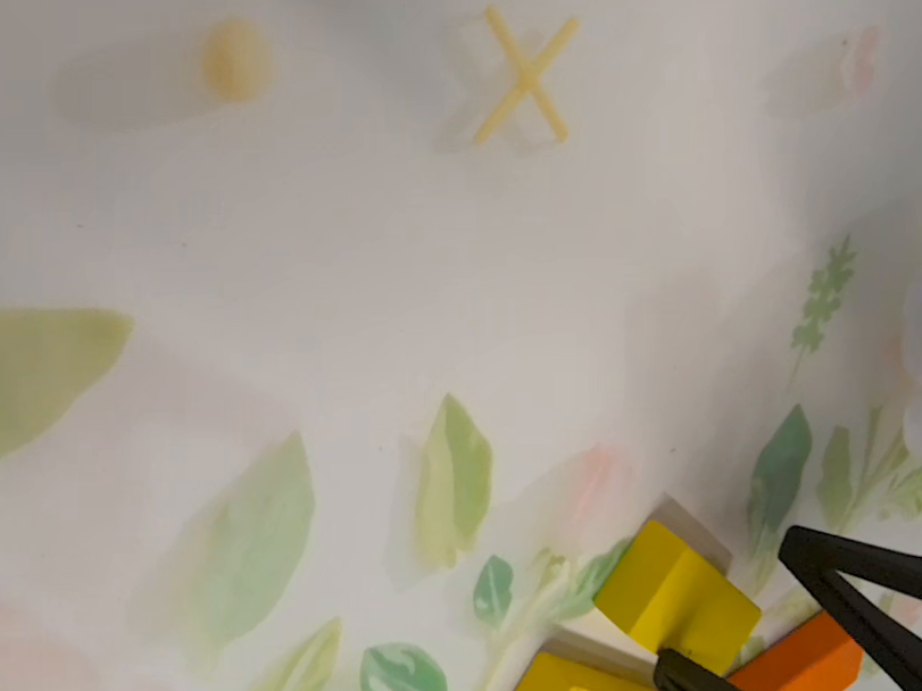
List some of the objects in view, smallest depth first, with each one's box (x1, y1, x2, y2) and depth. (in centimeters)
- small yellow ball: [202, 17, 275, 103]; 12.7 cm
- yellow block: [596, 522, 761, 675]; 22.1 cm

